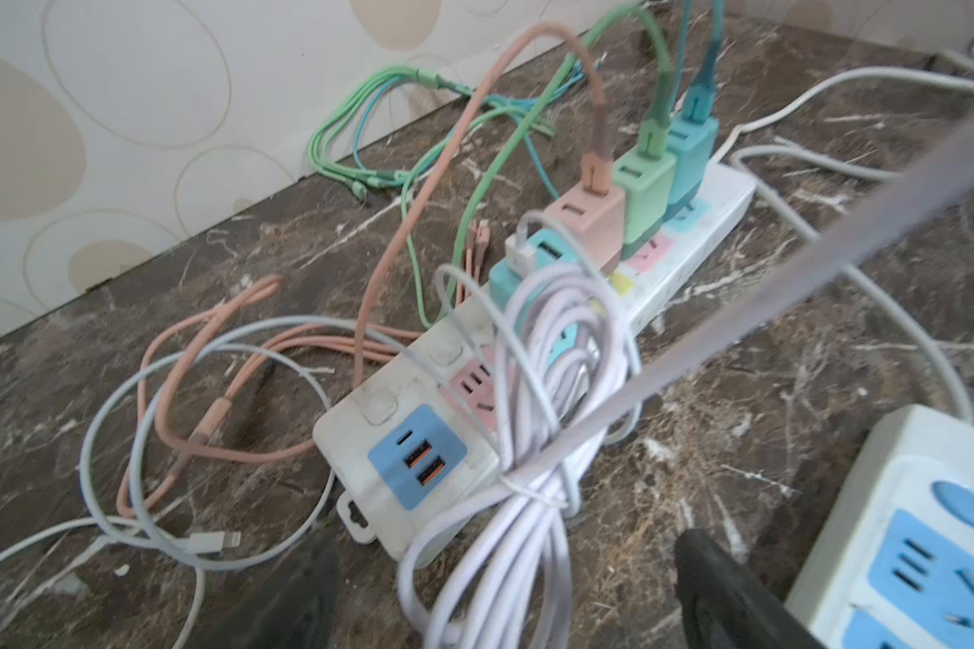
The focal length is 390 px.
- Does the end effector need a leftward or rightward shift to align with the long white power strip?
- Left, I think.
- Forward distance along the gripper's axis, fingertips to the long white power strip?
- 6.9 cm.
